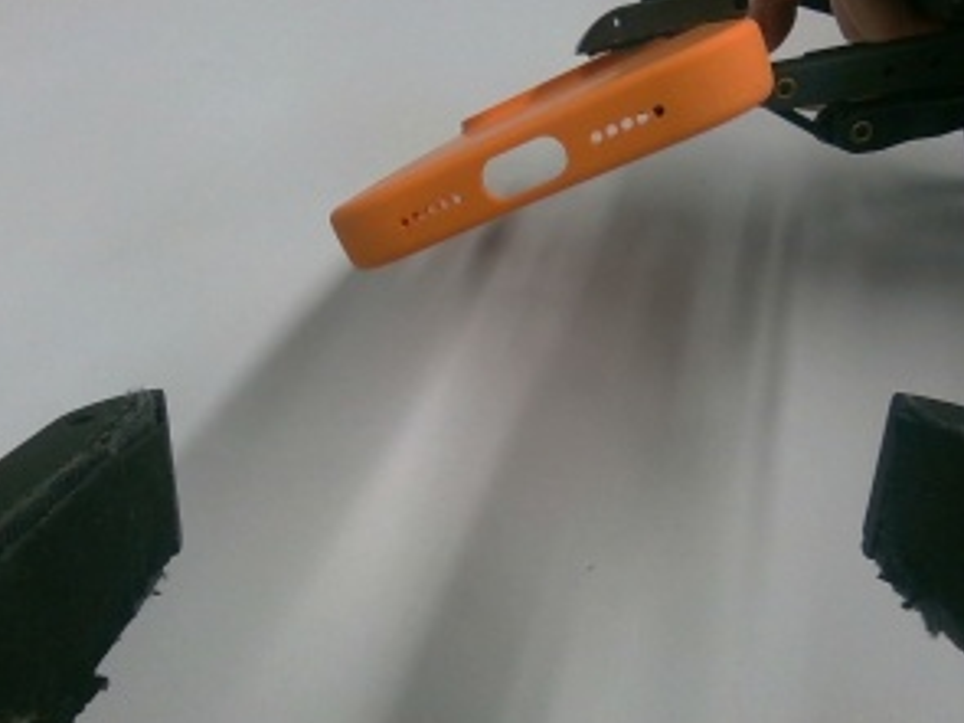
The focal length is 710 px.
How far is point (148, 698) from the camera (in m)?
0.152
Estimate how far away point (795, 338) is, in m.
0.254
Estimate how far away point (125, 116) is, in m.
0.269
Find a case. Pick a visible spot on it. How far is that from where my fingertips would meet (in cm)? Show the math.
Where the fingertips would meet: pixel (517, 417), depth: about 11.4 cm
Case: pixel (557, 139), depth: about 9.9 cm
Ahead = object depth - fingertip depth = 9.9 - 11.4 = -1.5 cm
Right of the fingertips: about 0.4 cm
Down from the fingertips: about -4.0 cm
Distance = sqrt(ahead^2 + right^2 + down^2) = sqrt((-1.5)^2 + 0.4^2 + (-4.0)^2) = 4.3 cm
